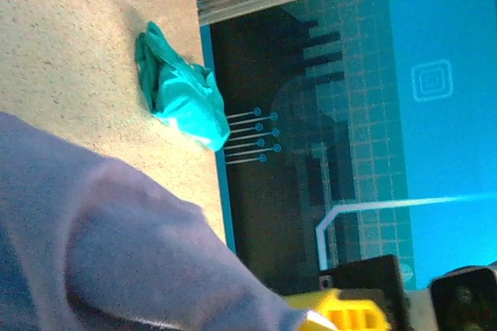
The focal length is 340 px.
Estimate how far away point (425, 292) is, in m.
0.209
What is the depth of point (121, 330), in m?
0.100
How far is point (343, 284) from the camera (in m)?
0.234
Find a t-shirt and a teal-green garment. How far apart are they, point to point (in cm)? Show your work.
T-shirt: at (118, 276), depth: about 8.8 cm
Teal-green garment: at (183, 95), depth: about 54.8 cm
Difference across the image: about 23.1 cm
Depth difference = 54.8 - 8.8 = 46.0 cm
Total distance = sqrt(difference across the image^2 + depth difference^2) = sqrt(23.1^2 + 46.0^2) = 51.5 cm
